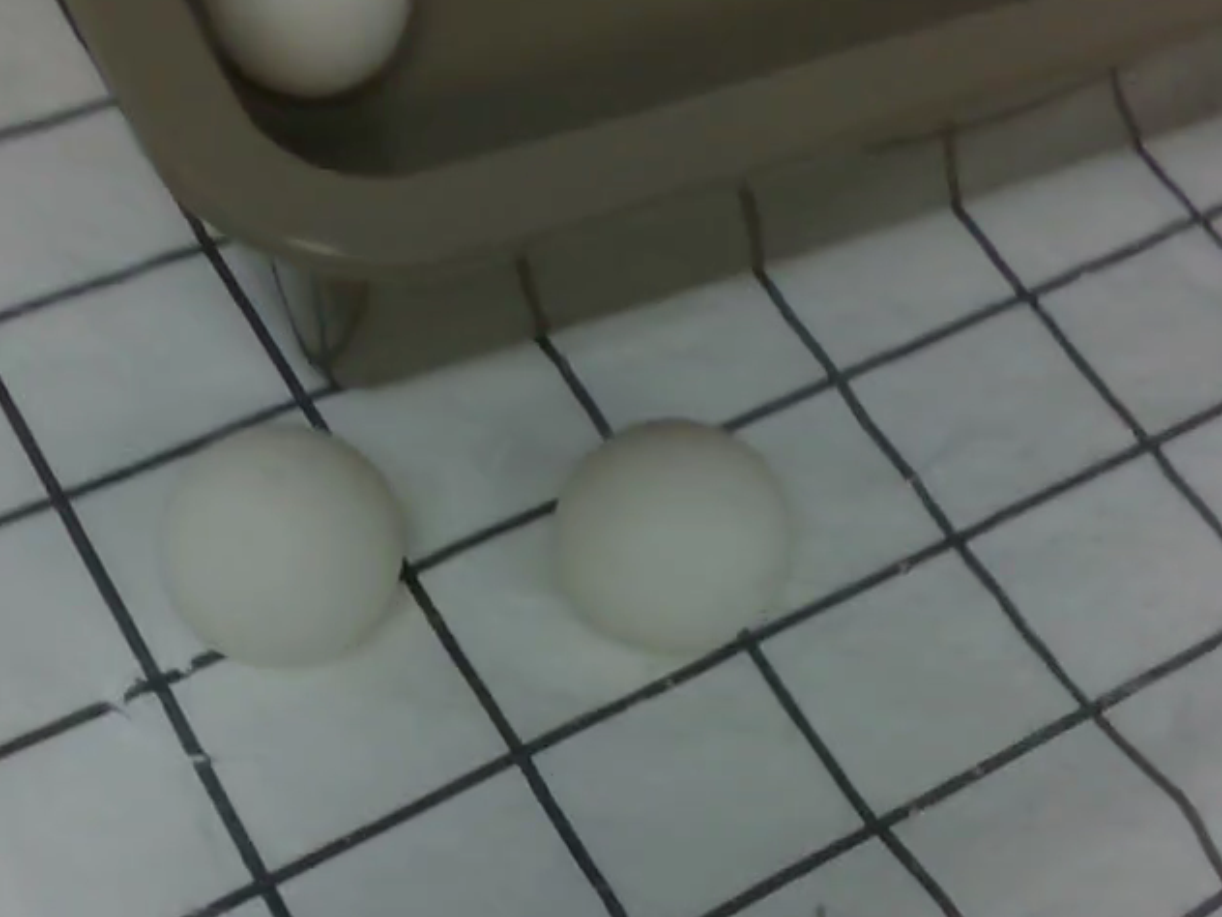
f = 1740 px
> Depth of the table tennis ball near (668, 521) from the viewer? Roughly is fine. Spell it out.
twenty-nine centimetres
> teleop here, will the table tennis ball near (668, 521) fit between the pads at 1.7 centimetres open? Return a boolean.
false
